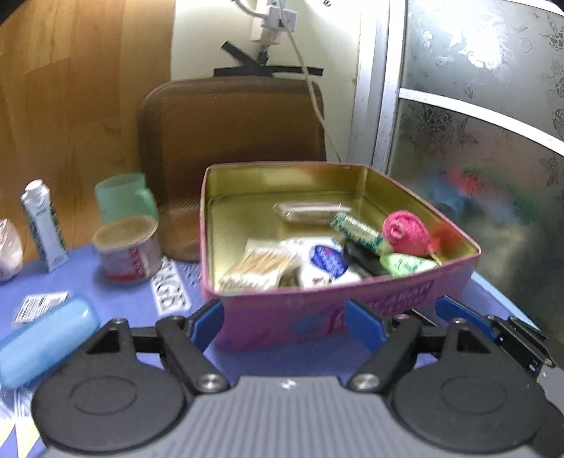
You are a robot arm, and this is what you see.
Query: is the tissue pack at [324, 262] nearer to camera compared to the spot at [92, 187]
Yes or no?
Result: yes
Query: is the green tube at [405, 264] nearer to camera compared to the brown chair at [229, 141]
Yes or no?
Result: yes
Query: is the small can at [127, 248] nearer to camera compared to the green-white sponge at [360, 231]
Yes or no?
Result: yes
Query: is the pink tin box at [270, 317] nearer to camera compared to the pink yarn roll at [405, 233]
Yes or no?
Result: yes
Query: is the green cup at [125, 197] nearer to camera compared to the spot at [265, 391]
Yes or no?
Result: no
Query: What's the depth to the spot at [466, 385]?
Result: Depth: 4.7 cm.
